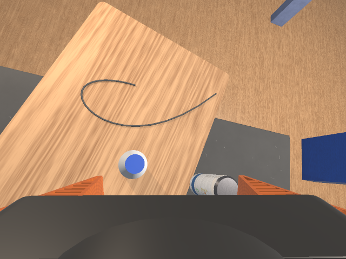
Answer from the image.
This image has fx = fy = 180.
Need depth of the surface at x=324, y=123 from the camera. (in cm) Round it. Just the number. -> 173
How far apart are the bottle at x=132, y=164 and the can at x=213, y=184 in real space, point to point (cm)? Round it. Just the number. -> 16
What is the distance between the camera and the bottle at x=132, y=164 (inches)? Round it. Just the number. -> 11
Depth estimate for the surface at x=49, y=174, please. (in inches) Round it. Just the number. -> 15
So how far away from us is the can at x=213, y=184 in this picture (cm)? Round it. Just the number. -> 34
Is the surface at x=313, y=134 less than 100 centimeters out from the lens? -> no
